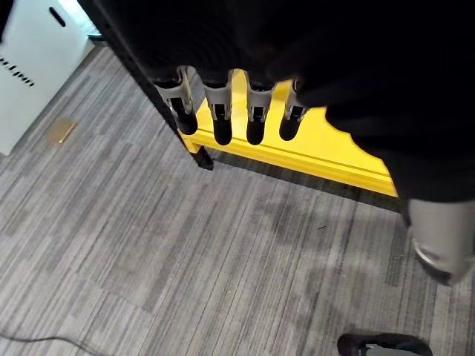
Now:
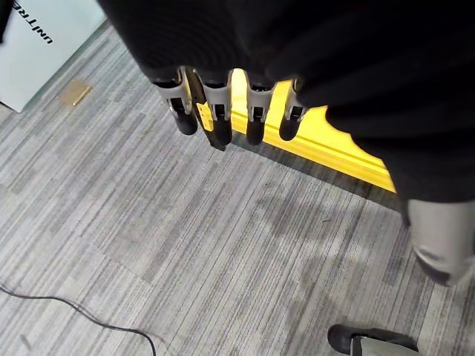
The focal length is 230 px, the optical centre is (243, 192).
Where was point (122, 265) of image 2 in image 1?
[121, 298]
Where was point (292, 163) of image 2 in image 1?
[280, 175]
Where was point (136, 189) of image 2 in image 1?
[128, 218]
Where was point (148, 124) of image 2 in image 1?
[135, 152]
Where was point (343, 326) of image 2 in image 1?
[352, 335]
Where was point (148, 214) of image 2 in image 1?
[143, 242]
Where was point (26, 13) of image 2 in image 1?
[6, 61]
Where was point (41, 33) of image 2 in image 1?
[22, 78]
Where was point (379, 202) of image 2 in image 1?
[371, 203]
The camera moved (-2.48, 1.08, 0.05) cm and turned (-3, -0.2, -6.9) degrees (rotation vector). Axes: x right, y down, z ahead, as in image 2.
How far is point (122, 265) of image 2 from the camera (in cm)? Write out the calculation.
Match in image 1: (121, 298)
Lens distortion: small
With the camera's turn undone = (121, 298) rotated by (3, 0.2, 6.9) degrees = (114, 269)
Parallax in x = 114 - 122 = -8 px, too small to triangulate
Depth ≈ 68.0 cm
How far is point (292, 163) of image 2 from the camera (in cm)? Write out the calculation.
Match in image 1: (280, 175)
Lens distortion: small
With the camera's turn undone = (280, 175) rotated by (3, 0.2, 6.9) degrees = (284, 168)
Parallax in x = 284 - 292 = -8 px, too small to triangulate
Depth ≈ 72.1 cm
